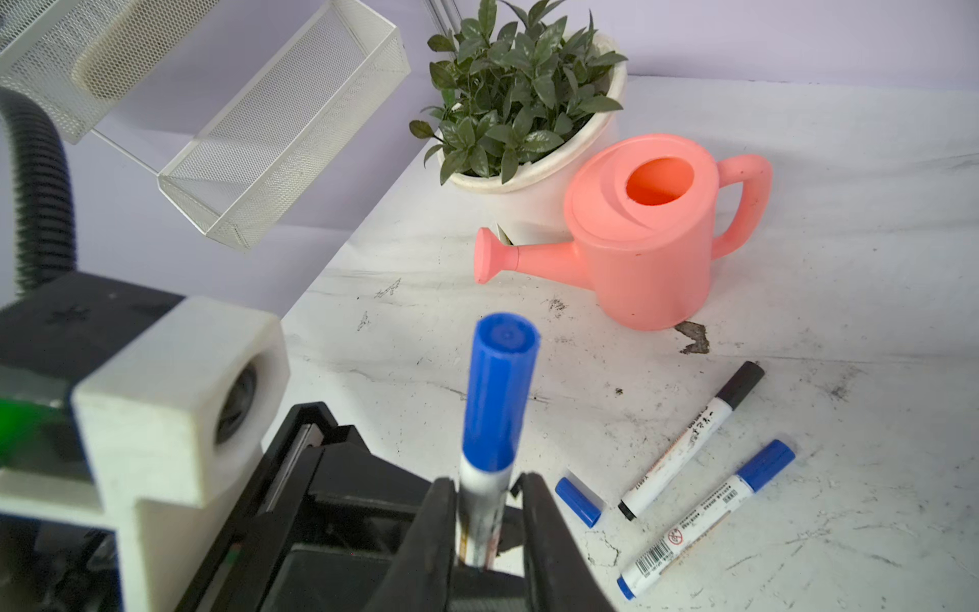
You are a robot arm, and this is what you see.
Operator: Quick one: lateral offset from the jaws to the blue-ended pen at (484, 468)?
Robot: Right 1mm.
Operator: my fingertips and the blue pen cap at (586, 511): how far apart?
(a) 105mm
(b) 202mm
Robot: b
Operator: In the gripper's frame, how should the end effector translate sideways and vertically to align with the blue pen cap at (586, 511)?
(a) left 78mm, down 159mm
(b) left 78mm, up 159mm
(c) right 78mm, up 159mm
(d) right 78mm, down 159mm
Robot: d
